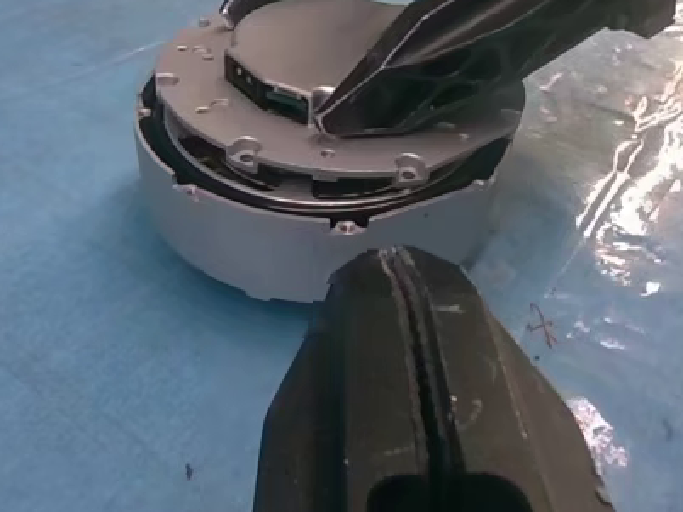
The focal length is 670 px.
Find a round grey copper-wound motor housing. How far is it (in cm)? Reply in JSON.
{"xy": [265, 201], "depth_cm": 13.3}
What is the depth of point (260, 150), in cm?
13.4
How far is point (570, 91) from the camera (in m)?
0.250
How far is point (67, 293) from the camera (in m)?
0.158
